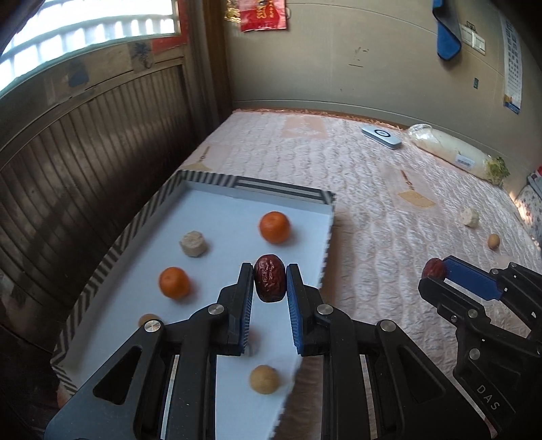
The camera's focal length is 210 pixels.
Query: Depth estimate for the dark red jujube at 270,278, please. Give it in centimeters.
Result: 11.4 cm
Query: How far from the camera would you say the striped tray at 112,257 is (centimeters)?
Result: 19.0 cm
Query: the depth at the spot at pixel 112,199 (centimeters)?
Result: 32.6 cm
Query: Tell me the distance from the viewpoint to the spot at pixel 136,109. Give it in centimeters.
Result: 33.8 cm
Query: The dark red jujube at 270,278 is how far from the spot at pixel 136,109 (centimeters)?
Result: 45.5 cm
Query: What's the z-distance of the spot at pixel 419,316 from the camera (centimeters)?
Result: 15.7 cm
